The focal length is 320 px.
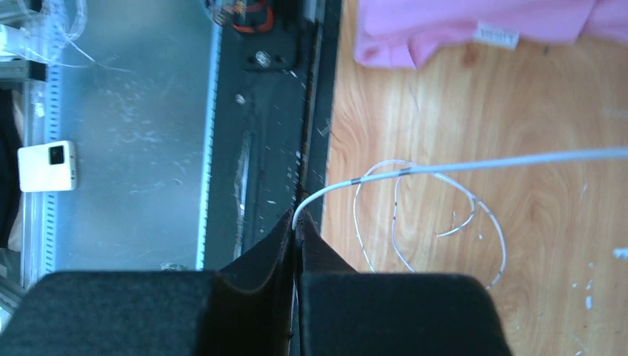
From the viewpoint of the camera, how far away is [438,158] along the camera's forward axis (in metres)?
0.266

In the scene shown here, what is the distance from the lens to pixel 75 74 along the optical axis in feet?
1.648

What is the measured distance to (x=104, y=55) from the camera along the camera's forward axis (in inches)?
18.31

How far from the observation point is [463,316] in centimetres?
3.1

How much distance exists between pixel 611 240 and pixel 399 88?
18.8 cm

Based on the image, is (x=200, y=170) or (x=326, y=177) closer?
(x=326, y=177)

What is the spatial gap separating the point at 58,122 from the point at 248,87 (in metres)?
0.400

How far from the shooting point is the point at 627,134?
0.696 ft

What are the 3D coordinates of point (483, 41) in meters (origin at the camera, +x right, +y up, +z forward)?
(0.136, 0.105, 0.248)

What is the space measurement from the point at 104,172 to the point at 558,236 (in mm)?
552

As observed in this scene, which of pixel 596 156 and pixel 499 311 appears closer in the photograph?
pixel 596 156

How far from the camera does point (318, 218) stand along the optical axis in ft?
1.050

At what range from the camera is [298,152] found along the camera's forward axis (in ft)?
1.076

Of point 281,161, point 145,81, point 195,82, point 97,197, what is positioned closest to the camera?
point 281,161

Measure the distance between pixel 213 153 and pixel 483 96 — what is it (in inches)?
11.12

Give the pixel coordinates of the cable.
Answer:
(415, 169)

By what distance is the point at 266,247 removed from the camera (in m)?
0.097

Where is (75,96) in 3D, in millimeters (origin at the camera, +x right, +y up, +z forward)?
(-378, 127, 505)
